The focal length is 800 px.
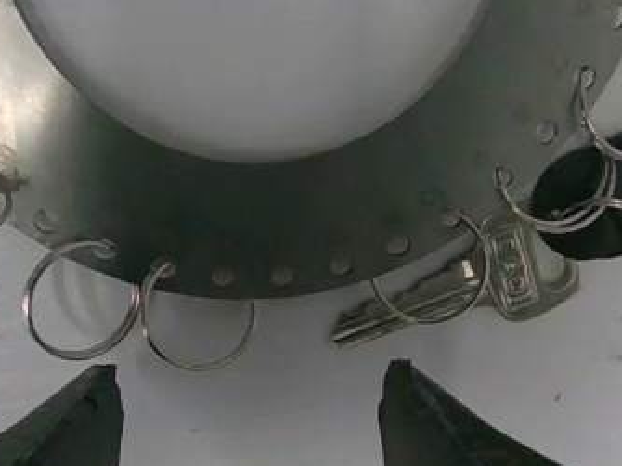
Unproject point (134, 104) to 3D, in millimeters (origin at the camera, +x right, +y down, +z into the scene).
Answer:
(-32, -23, 143)

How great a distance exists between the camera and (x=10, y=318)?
0.493ft

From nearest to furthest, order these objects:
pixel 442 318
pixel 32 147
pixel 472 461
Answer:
pixel 472 461 → pixel 32 147 → pixel 442 318

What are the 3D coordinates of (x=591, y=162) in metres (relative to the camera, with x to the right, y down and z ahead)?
(0.054, -0.013, 0.161)

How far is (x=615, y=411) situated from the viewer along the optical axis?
18.3cm

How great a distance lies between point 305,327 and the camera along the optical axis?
0.533ft

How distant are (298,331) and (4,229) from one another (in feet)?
0.198

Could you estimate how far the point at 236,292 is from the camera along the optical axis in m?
0.155

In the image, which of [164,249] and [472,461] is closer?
[472,461]

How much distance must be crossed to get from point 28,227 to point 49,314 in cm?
1.8

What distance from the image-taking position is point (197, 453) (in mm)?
166

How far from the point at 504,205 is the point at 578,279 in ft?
0.084

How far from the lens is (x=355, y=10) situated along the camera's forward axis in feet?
0.480

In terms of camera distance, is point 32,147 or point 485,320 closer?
point 32,147

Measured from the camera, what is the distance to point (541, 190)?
0.527 ft

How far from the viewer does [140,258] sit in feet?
0.492

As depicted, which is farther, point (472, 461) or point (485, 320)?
point (485, 320)

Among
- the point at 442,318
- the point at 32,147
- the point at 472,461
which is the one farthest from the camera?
the point at 442,318

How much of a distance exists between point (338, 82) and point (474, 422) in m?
0.067

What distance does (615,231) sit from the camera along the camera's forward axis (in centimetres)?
16.4

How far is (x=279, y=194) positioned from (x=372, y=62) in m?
0.029

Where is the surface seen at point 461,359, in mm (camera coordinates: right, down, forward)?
(32, 27, 171)

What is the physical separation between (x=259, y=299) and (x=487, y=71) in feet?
0.200
